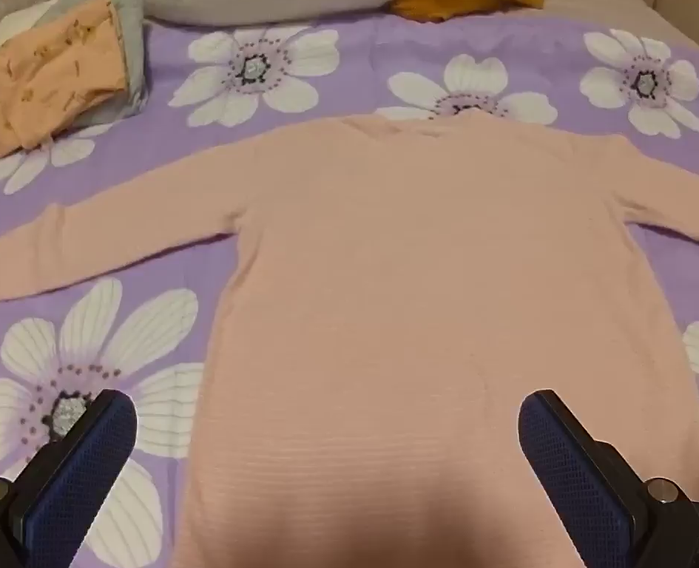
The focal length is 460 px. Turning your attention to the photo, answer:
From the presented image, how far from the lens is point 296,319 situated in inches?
13.32

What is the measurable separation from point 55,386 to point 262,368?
0.572ft

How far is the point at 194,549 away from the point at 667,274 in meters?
0.44

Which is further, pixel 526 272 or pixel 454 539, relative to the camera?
pixel 526 272

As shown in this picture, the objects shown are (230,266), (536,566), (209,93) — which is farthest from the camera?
(209,93)

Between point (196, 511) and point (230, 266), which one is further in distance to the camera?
point (230, 266)

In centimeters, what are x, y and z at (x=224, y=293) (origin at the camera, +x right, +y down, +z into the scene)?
(-9.8, 0.8, 35.0)

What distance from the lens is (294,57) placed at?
1.877ft

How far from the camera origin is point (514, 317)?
33.3 centimetres

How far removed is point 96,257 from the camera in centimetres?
38.8

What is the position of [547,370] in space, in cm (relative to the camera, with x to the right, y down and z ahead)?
(14.3, 6.4, 30.4)

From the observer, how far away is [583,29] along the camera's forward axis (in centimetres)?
53.8

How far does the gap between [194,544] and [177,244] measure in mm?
258

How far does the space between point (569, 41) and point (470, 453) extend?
57.8cm

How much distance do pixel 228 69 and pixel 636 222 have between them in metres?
0.56

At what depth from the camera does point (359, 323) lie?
1.100 ft

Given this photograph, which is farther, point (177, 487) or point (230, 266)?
point (230, 266)

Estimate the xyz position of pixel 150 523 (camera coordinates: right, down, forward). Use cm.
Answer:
(-12.5, 15.5, 24.3)

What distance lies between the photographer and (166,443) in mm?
279

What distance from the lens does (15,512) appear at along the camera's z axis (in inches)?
2.17

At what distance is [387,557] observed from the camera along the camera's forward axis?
0.760ft

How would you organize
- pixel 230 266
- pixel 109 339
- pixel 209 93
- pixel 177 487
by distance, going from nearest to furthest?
1. pixel 177 487
2. pixel 109 339
3. pixel 230 266
4. pixel 209 93

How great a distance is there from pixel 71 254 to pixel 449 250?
360 millimetres
